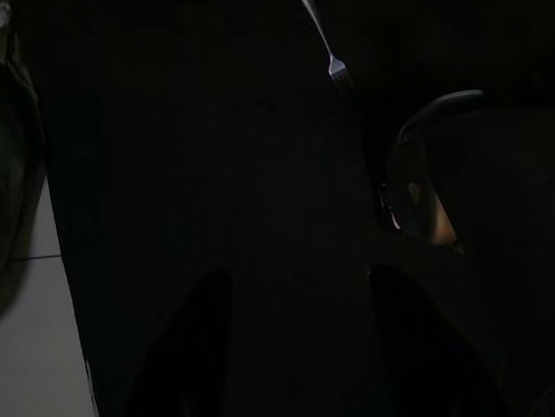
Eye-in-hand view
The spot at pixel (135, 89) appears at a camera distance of 626 mm.
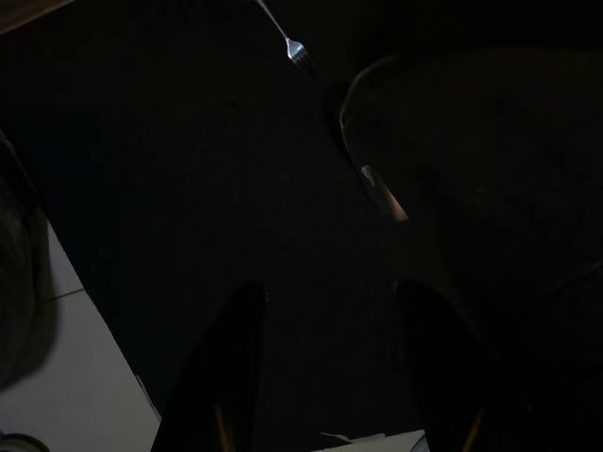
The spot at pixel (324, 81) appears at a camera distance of 565 mm.
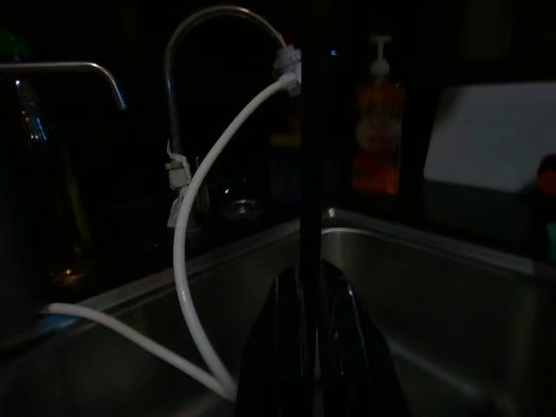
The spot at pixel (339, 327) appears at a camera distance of 76 mm.
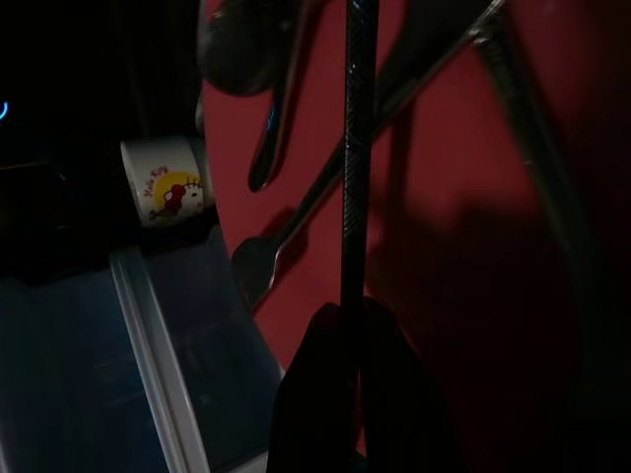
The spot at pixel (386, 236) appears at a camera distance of 112 mm.
